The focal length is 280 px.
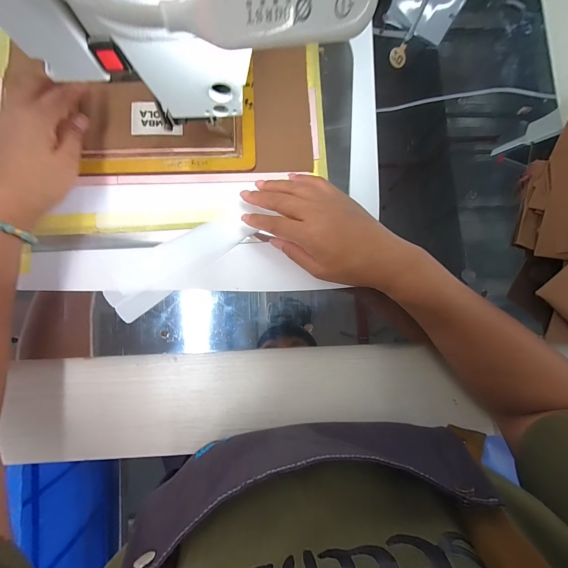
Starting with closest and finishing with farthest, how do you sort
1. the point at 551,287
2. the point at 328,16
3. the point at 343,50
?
the point at 328,16 → the point at 551,287 → the point at 343,50

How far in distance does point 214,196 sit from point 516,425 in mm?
392

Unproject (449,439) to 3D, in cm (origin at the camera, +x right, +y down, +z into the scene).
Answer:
(13.3, 12.5, 22.4)

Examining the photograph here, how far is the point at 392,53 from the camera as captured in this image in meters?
1.021

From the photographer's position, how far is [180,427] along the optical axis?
311 millimetres

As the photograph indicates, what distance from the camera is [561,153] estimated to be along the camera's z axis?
0.318m

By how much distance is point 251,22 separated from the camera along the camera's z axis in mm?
135

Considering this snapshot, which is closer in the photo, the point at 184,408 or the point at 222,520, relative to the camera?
the point at 222,520

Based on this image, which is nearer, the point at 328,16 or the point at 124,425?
the point at 328,16

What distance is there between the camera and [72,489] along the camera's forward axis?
0.450 metres

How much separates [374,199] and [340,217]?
0.338 feet

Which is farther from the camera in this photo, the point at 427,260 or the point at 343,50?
the point at 343,50

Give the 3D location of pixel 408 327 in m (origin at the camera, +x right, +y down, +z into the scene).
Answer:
(0.149, 0.052, 0.335)

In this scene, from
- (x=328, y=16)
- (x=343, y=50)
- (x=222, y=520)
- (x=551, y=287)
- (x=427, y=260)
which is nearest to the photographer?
(x=328, y=16)

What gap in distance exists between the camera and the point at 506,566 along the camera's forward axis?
5.97 inches

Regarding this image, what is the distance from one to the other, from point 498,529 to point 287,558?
0.125 m

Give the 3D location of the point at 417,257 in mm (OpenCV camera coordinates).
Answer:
(120, -24, 253)

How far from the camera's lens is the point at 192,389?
12.48 inches

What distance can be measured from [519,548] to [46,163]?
0.451m

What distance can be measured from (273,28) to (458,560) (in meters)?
0.301

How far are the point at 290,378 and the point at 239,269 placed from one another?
0.457 ft

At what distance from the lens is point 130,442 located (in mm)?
304

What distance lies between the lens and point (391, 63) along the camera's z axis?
104.4 centimetres
